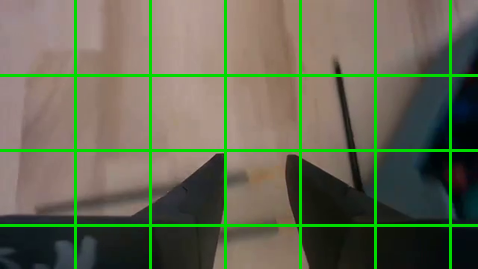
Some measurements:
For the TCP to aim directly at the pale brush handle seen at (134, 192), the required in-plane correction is 7.8 cm to the left and 3.4 cm down.
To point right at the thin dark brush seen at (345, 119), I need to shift 7.3 cm to the right and 0.2 cm up.
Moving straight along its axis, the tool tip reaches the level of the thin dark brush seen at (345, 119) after 8.3 cm.
